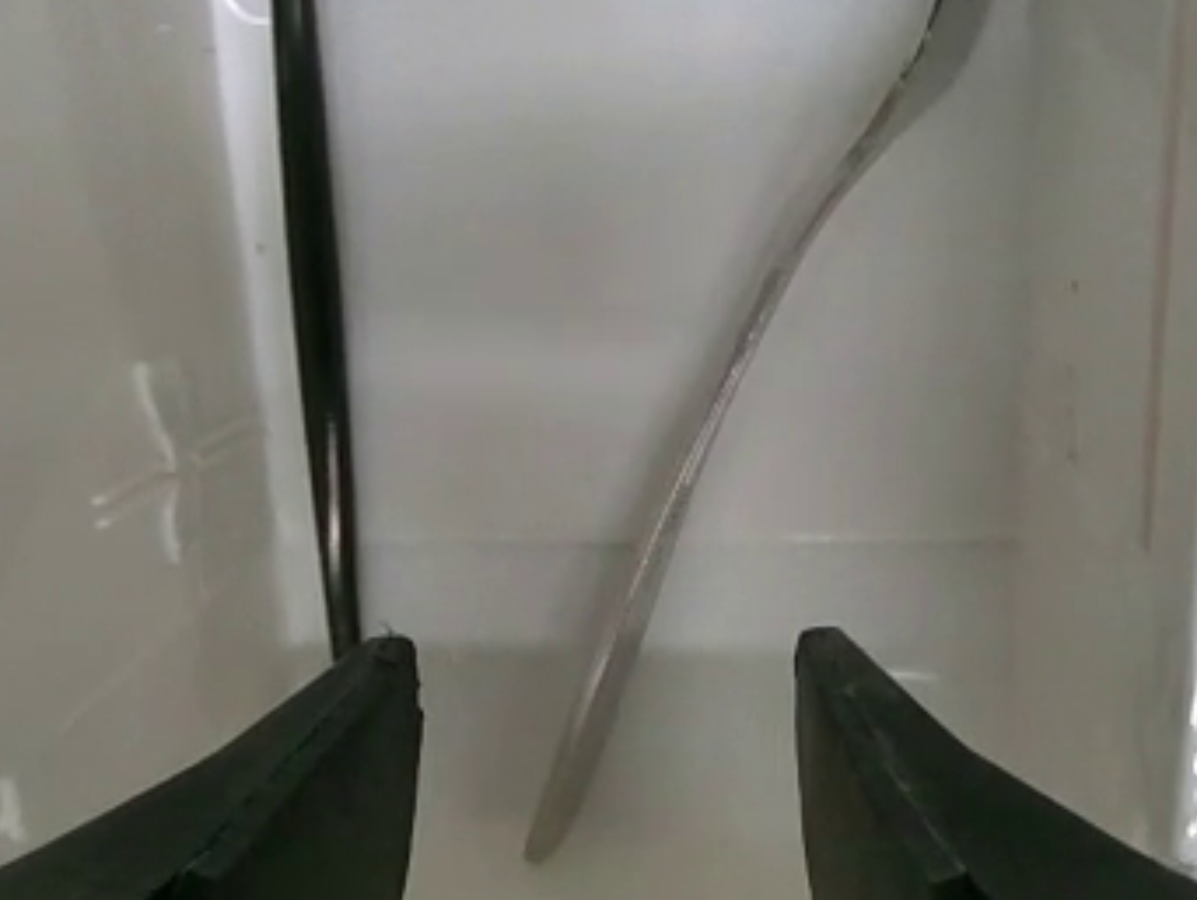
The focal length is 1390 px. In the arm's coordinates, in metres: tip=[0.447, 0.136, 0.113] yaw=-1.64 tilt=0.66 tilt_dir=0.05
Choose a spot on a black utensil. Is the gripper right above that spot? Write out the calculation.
Black utensil: at (306, 159)
Going straight down, the gripper lands at: (667, 502)
Gap right in the picture: about -0.054 m
Gap up in the picture: about 0.053 m
Picture right, in the arm's axes = (cos(yaw), sin(yaw)) = (cos(-1.64), sin(-1.64)) = (-0.069, -0.998)
Picture up, in the arm's axes = (-sin(yaw), cos(yaw)) = (0.998, -0.069)
Move = gap right * picture right + gap up * picture up = -0.054 * (-0.069, -0.998) + 0.053 * (0.998, -0.069) = (0.057, 0.050) m
Target = tip + move = (0.447, 0.136) + (0.057, 0.050) = (0.504, 0.186) m
Distance to move = sqrt(0.057^2 + 0.050^2) = 0.076 m
Lined up (within 0.02 m)? 0.076 >= 0.02, so no
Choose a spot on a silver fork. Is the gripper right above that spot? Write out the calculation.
Silver fork: at (771, 302)
Going straight down, the gripper lands at: (667, 502)
Gap right in the picture: about 0.017 m
Gap up in the picture: about 0.031 m
Picture right, in the arm's axes = (cos(yaw), sin(yaw)) = (cos(-1.64), sin(-1.64)) = (-0.069, -0.998)
Picture up, in the arm's axes = (-sin(yaw), cos(yaw)) = (0.998, -0.069)
Move = gap right * picture right + gap up * picture up = 0.017 * (-0.069, -0.998) + 0.031 * (0.998, -0.069) = (0.030, -0.019) m
Target = tip + move = (0.447, 0.136) + (0.030, -0.019) = (0.477, 0.117) m
Distance to move = sqrt(0.030^2 + (-0.019)^2) = 0.036 m
Lined up (within 0.02 m)? 0.036 >= 0.02, so no
